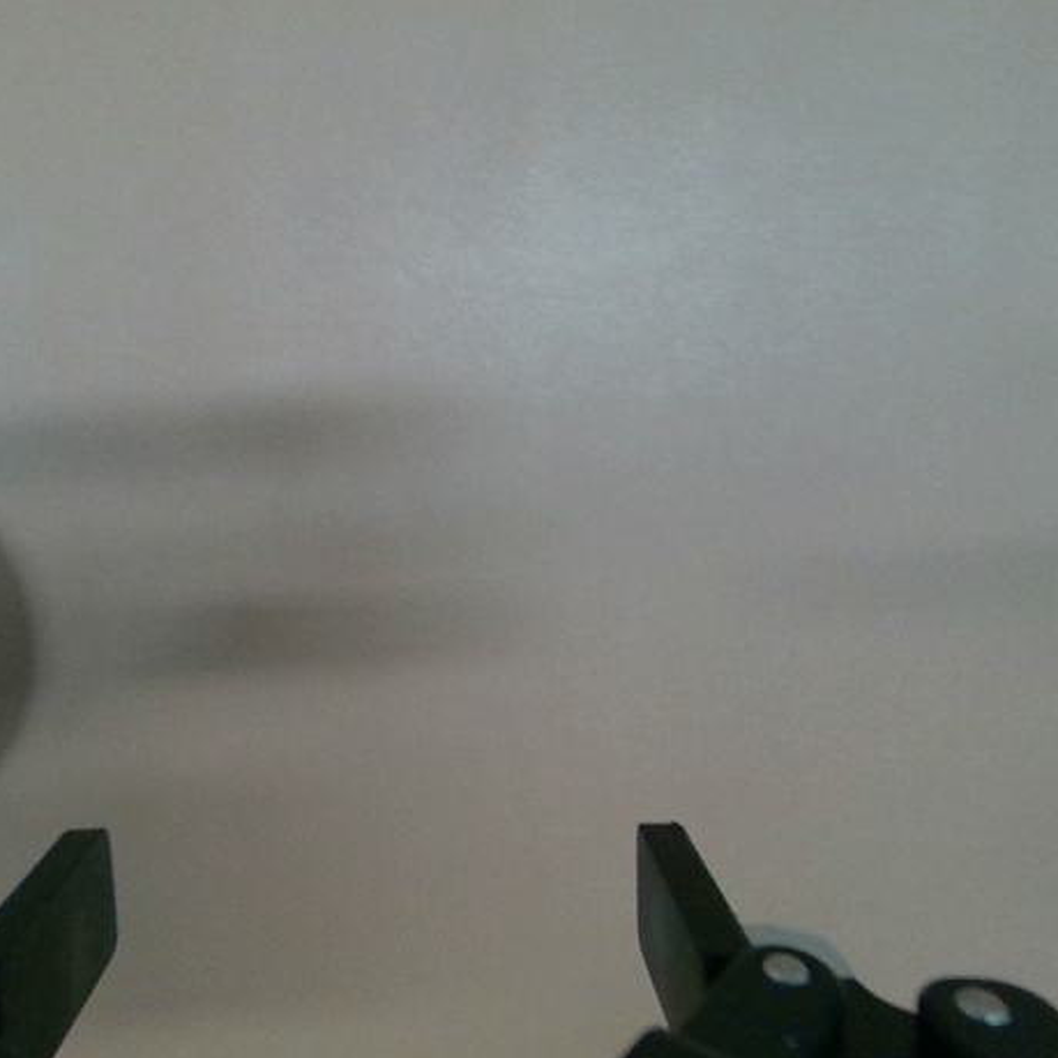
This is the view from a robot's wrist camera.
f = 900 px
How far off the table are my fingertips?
24cm
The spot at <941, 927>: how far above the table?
0cm
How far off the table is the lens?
39cm
